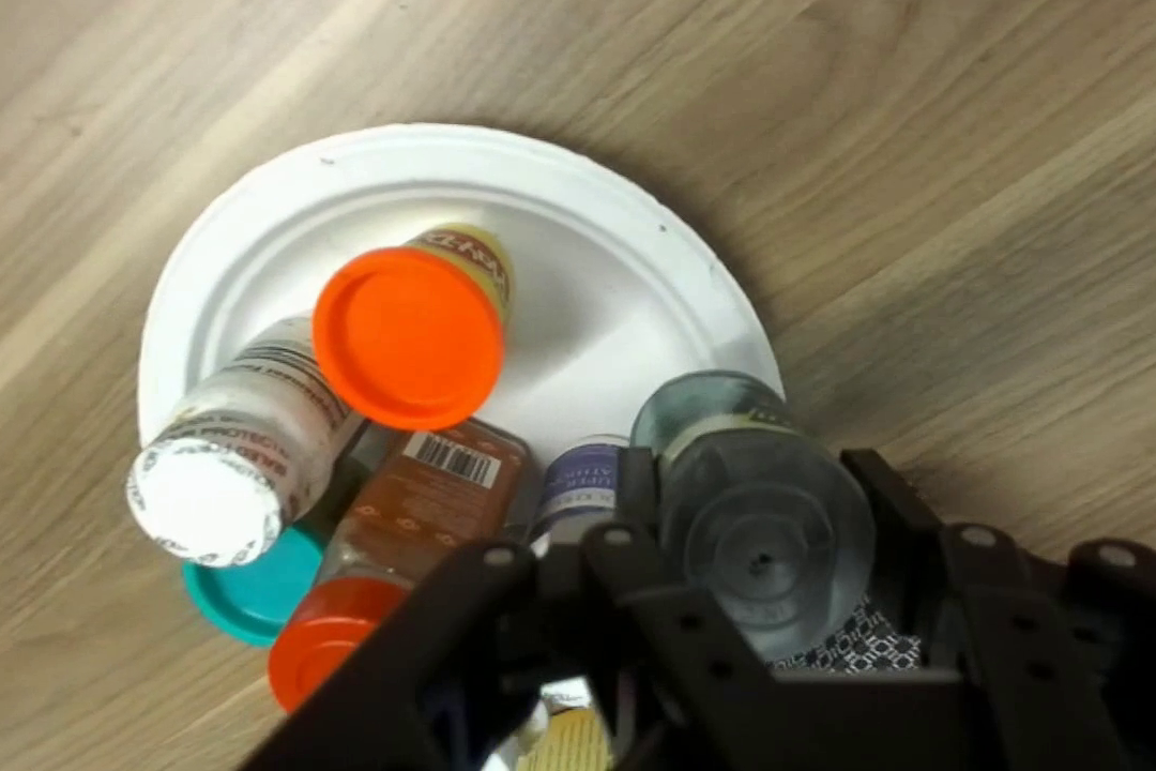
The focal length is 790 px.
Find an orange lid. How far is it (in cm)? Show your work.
Position in the image: (344, 608)
Opposite edges: (271, 683), (372, 577)
Size in the image = √((372 − 271)² + (683 − 577)²) = 146 px
Actual size ≈ 3.5 cm
Depth = focal length × actual size ÷ size in the image = 790 × 3.5 ÷ 146 = 18.9 cm
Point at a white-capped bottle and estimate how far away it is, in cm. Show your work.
Position in the image: (230, 472)
Opposite edges: (193, 389), (307, 510)
Size in the image = √((307 − 193)² + (510 − 389)²) = 166 px
Actual size ≈ 4.4 cm
Depth = focal length × actual size ÷ size in the image = 790 × 4.4 ÷ 166 = 20.9 cm
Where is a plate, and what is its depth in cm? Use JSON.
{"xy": [634, 314], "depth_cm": 25.7}
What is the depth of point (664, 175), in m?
0.24
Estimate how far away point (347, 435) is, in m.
0.24
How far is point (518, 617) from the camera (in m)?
0.11
